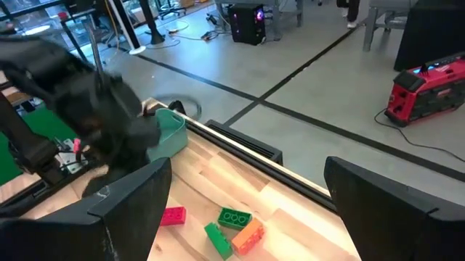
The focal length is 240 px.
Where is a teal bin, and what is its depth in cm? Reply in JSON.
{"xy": [173, 138], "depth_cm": 63.5}
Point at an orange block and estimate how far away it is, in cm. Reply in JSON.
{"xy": [249, 235], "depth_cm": 43.2}
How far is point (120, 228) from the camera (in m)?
0.06
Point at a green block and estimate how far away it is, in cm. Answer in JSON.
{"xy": [216, 238], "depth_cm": 44.1}
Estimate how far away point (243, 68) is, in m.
2.88
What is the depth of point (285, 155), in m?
1.71
